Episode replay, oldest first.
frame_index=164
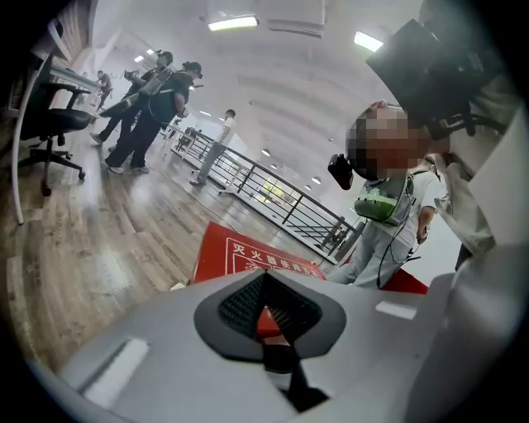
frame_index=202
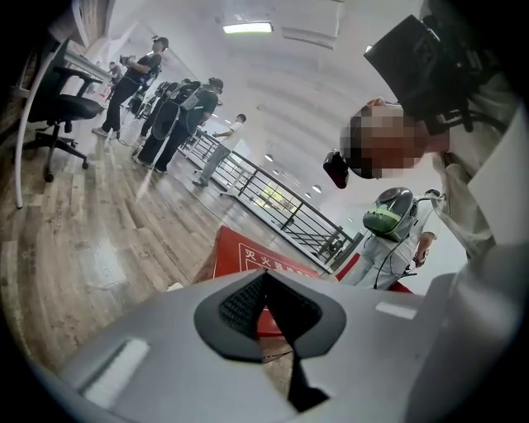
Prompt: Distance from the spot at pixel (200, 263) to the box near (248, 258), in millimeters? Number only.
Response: 761

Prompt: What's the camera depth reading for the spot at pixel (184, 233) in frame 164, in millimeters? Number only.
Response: 921

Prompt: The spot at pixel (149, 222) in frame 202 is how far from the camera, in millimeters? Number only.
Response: 712

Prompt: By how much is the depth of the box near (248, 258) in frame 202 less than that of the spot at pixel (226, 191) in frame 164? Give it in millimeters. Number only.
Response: 2605

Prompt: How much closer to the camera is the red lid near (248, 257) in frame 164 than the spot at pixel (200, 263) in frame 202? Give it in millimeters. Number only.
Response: 571

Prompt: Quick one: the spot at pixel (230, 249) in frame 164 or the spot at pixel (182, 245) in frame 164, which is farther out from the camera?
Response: spot at pixel (182, 245) in frame 164

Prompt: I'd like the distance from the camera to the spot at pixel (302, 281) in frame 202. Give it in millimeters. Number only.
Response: 78

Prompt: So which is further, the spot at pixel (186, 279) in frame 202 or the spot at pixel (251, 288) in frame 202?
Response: spot at pixel (186, 279) in frame 202

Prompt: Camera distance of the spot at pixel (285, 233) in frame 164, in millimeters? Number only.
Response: 2895

